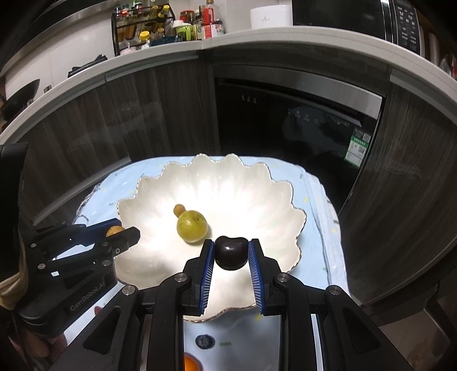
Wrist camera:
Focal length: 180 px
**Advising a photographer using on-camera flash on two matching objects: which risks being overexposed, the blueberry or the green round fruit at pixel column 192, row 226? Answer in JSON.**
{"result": "the blueberry"}

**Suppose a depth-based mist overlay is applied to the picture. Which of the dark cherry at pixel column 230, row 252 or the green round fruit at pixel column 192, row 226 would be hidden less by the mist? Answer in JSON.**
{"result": "the dark cherry"}

